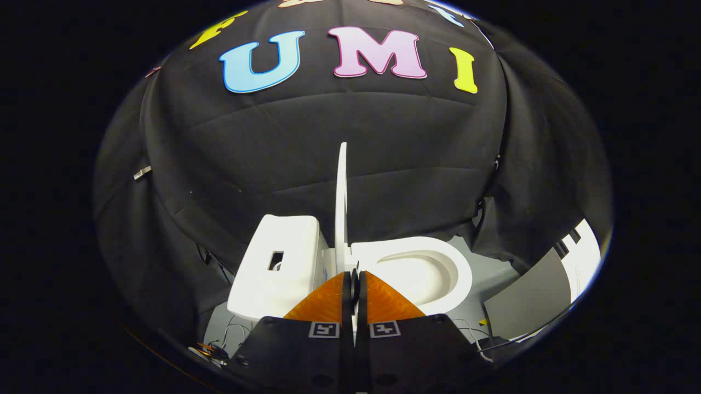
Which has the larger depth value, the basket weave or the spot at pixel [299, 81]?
Not in view
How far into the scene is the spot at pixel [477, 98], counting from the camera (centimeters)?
56
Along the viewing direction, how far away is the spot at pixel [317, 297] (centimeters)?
10
